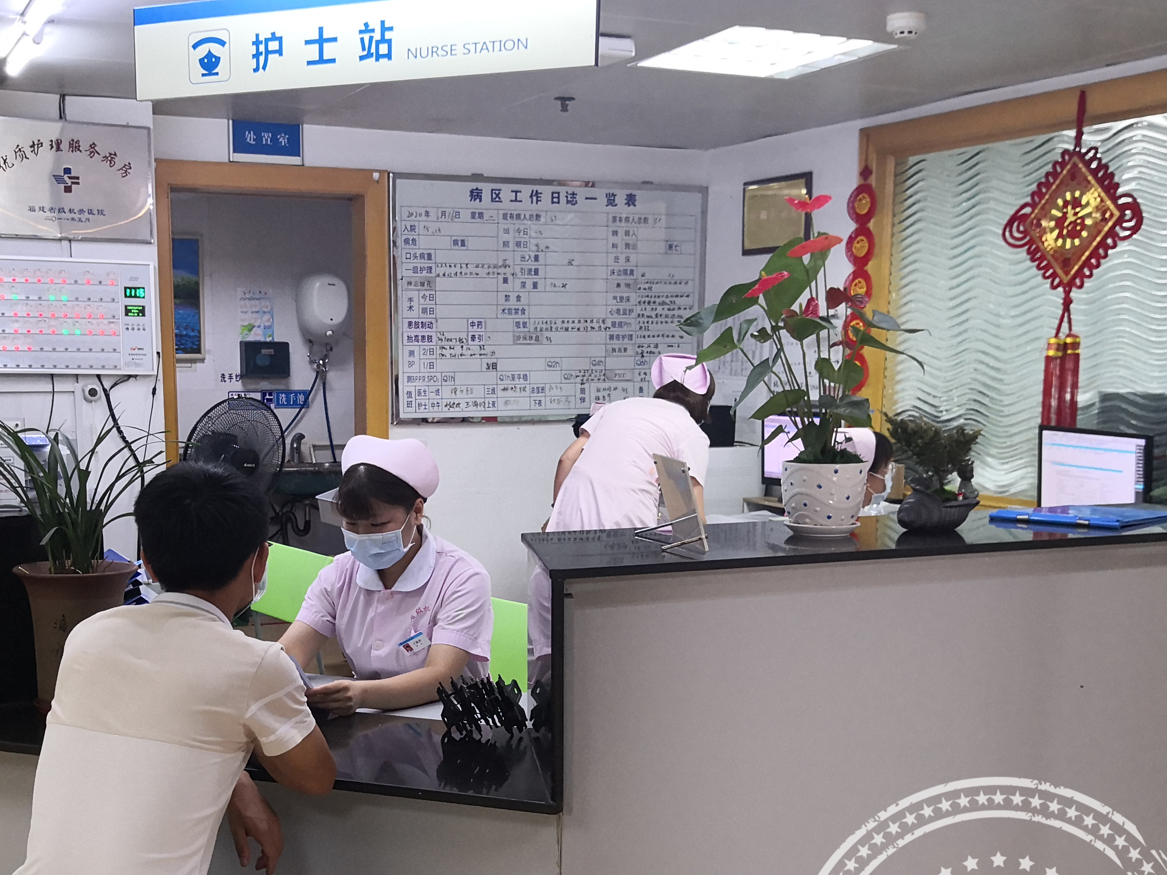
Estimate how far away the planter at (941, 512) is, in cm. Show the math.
Opposite edges: (898, 507), (967, 517)
Actual span ≈ 12.9 cm
Span in the image = √((967 - 898)² + (517 - 507)²) = 70 px
Focal length ≈ 1430 px
Depth = focal length × actual span / span in the image = 1430 × 12.9 / 70 = 263.5 cm
